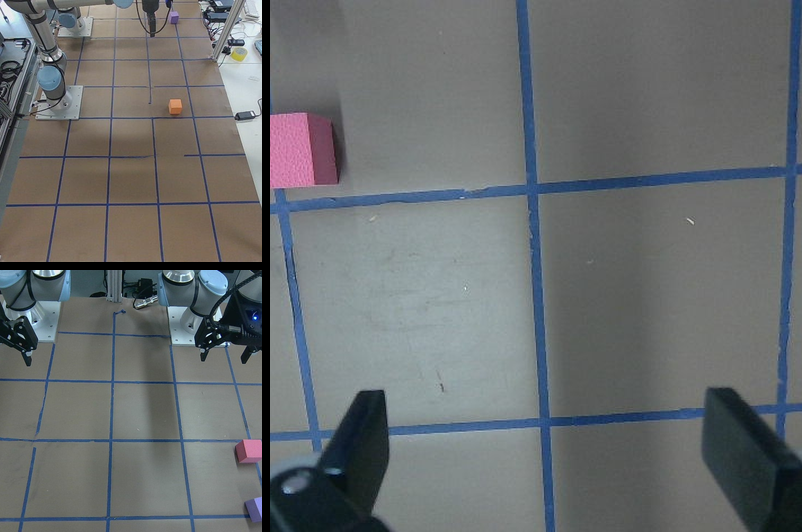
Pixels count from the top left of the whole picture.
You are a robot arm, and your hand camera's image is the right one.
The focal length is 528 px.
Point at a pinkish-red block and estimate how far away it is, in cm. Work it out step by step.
Pixel: (285, 150)
Endpoints: (284, 114), (289, 187)
Apparent size = √((289 − 284)² + (187 − 114)²) = 73 px
Real size ≈ 5.9 cm
Depth = focal length × real size ÷ apparent size = 528 × 5.9 ÷ 73 = 42.7 cm
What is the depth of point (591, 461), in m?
0.550
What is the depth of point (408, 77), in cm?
47.9
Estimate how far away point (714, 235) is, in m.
0.501
